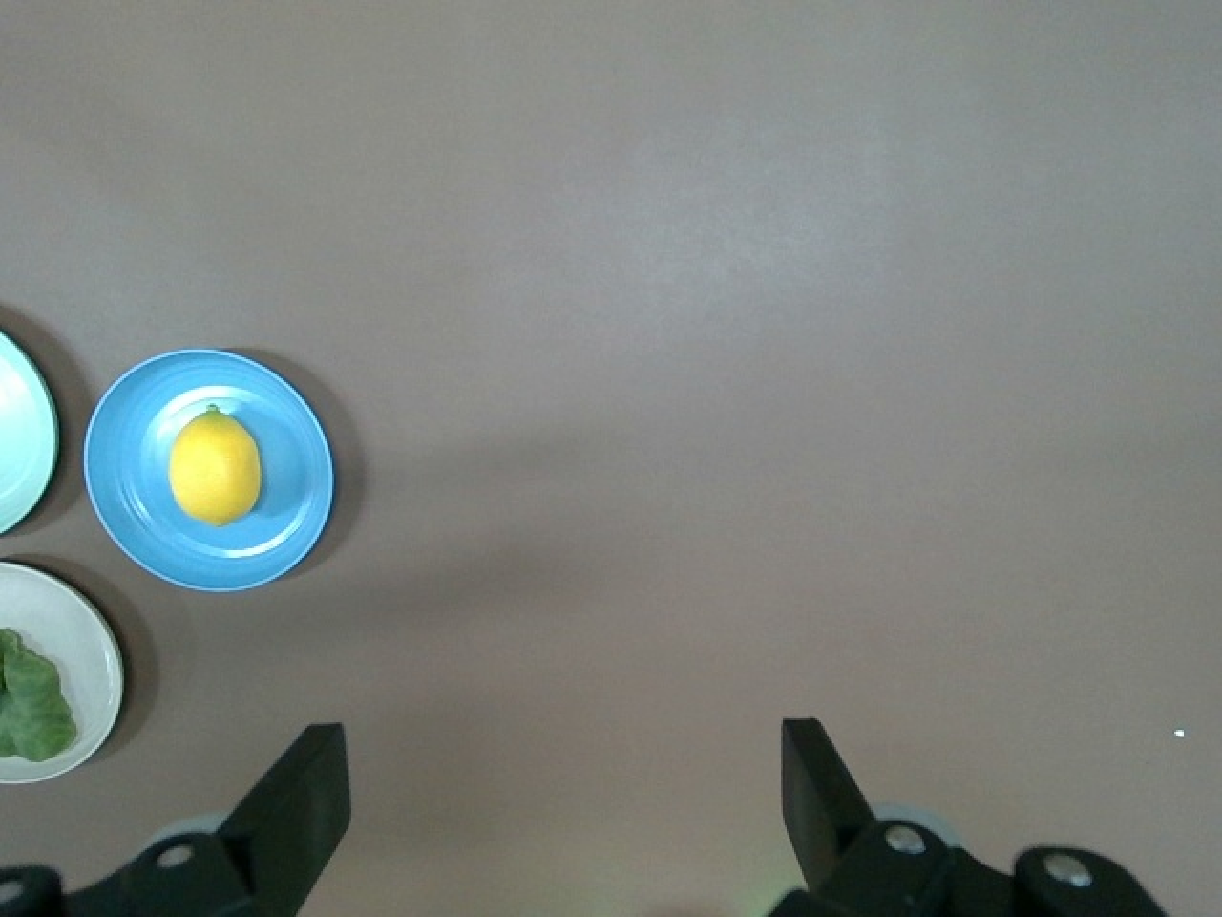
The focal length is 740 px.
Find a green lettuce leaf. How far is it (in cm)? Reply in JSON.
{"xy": [35, 715], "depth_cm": 62.5}
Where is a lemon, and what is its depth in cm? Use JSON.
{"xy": [214, 453], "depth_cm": 54.5}
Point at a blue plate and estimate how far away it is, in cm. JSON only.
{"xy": [163, 392], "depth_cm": 58.5}
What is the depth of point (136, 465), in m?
0.59
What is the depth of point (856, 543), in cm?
62.4
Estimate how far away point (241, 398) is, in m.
0.59
